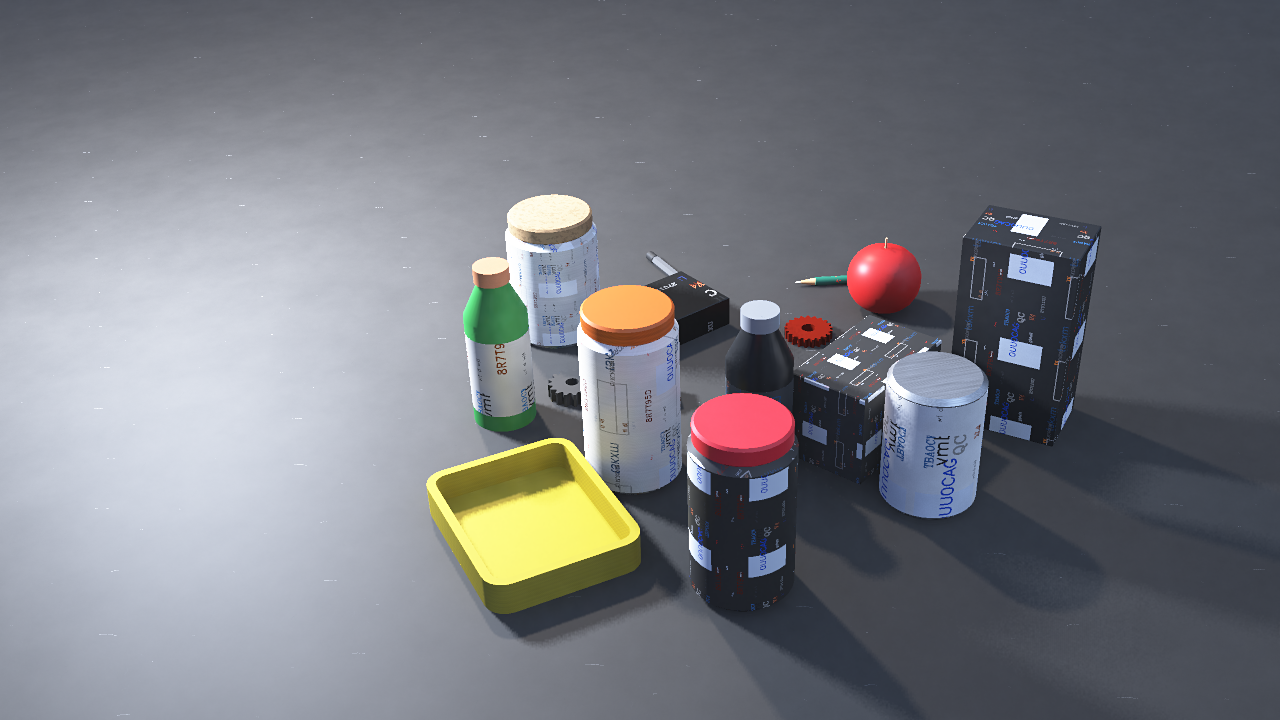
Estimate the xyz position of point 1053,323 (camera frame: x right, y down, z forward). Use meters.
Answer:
(0.321, -0.028, 1.076)

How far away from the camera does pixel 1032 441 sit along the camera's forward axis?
1.138 meters

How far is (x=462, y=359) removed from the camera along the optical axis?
127.8cm

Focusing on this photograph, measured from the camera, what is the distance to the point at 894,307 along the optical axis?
1298 mm

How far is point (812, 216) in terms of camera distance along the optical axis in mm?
1507

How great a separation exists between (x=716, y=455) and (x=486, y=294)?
0.977 ft

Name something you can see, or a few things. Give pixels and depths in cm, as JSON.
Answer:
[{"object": "jar", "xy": [742, 501], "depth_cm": 91.7}, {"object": "gear", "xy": [808, 331], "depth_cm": 128.3}]

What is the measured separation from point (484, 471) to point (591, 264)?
253 mm

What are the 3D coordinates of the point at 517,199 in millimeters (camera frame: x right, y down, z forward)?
(-139, -182, 1569)

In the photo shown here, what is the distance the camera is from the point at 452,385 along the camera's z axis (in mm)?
1241

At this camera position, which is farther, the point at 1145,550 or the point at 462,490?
the point at 462,490

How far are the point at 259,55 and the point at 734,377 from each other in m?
1.231

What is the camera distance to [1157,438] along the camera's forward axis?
113.6cm

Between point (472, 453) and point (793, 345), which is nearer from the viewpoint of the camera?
point (472, 453)

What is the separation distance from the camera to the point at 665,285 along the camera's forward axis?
132.5 cm

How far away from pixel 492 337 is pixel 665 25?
1074 millimetres

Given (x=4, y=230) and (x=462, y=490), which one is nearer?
(x=462, y=490)

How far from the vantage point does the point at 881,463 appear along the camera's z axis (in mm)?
1068
